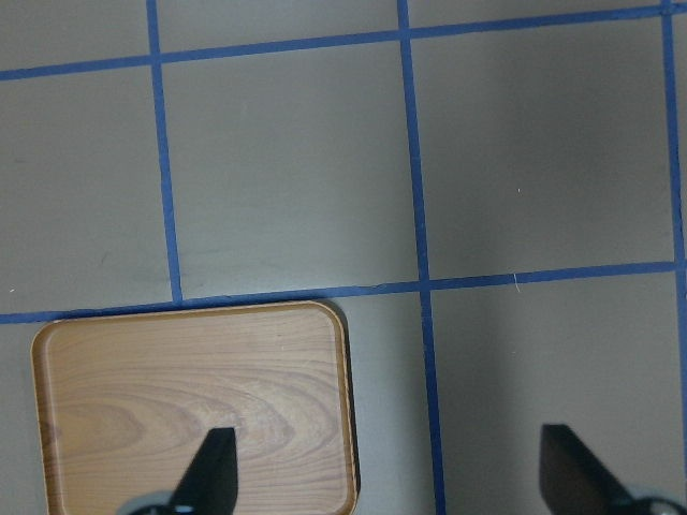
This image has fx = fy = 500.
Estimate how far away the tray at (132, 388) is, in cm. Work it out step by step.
Real size ≈ 31.4 cm
Edge pixels: (40, 429), (350, 405)
Apparent size = √((350 - 40)² + (429 - 405)²) = 311 px
Depth = focal length · real size / apparent size = 500 · 31.4 / 311 = 50.5 cm
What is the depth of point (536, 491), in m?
0.485
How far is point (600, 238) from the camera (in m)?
0.475
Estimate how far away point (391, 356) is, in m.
0.486
